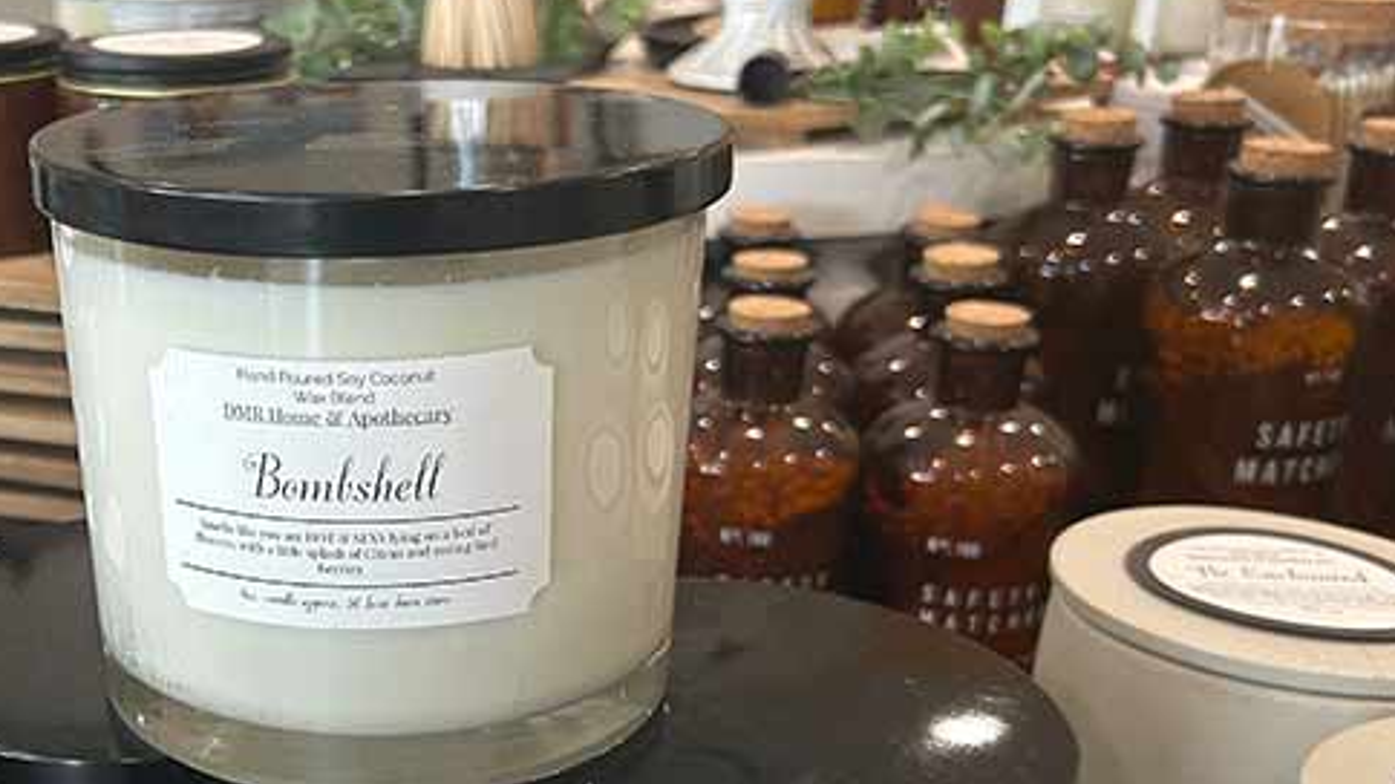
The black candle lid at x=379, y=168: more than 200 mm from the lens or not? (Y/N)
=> Y.
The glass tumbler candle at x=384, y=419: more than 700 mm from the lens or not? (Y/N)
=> N.
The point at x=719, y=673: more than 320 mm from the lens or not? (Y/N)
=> Y.
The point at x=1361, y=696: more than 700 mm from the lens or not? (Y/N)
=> N.
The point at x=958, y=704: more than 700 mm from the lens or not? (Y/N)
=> N.
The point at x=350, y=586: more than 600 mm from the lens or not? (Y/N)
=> N.
